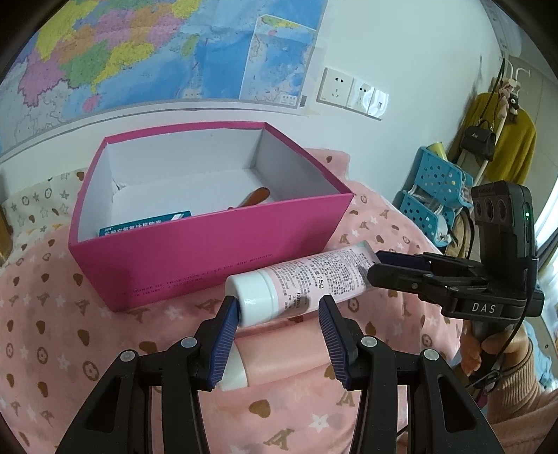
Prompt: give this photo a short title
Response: gripper reaching for a bottle

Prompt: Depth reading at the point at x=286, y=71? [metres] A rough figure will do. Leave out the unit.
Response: 0.34

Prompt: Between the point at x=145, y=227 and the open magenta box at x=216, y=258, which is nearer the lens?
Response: point at x=145, y=227

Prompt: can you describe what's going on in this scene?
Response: a hand-held black gripper is over a bed or similar surface covered in pink patterned fabric, with pale bottle-like items lying in front of an open pink box. a colourful map hangs on the wall behind, next to some switches or sockets. on the right there are blue baskets, a small black bag and some yellow clothing hanging up.

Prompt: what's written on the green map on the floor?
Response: the map is on the wall, not the floor, and it's mostly blue

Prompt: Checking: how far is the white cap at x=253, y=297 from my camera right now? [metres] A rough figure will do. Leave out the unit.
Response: 0.12

